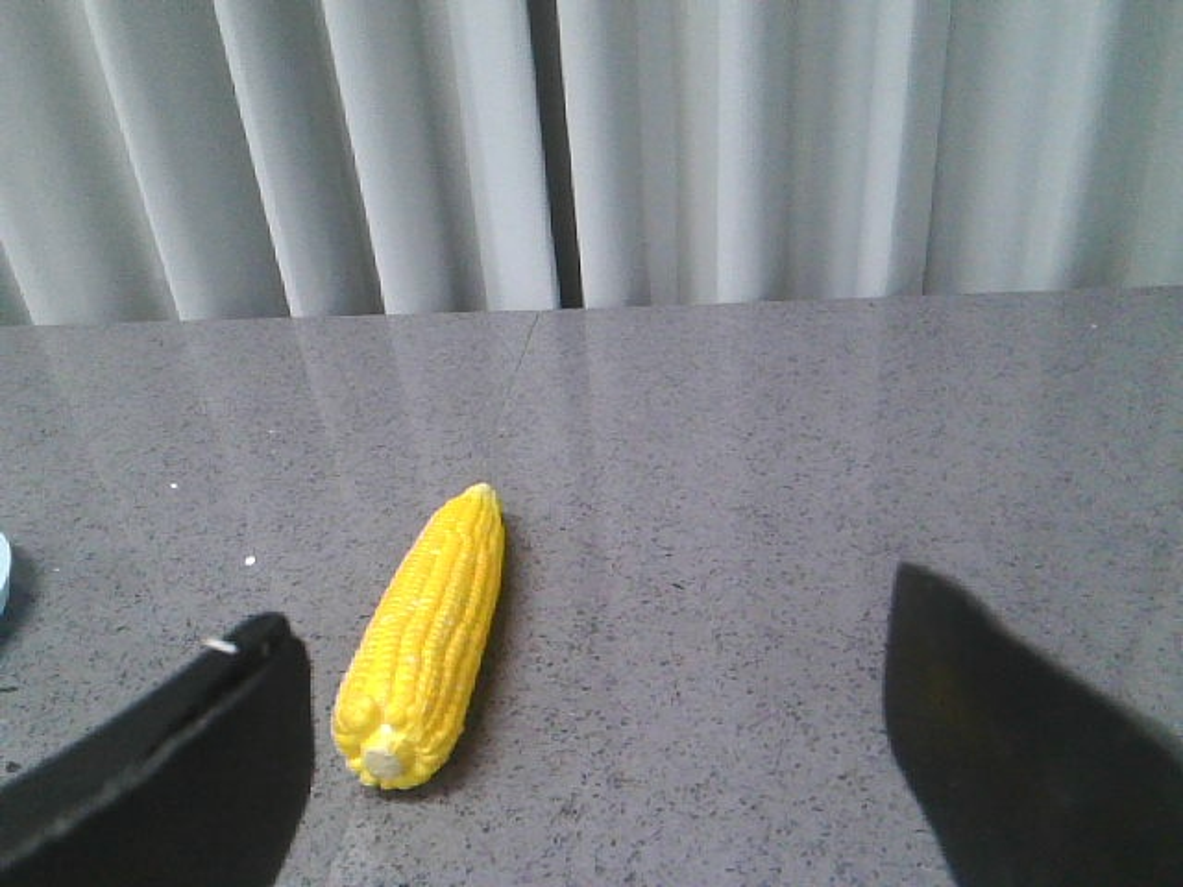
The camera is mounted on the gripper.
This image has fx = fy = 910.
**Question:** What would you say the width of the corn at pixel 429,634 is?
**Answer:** around 0.050 meters

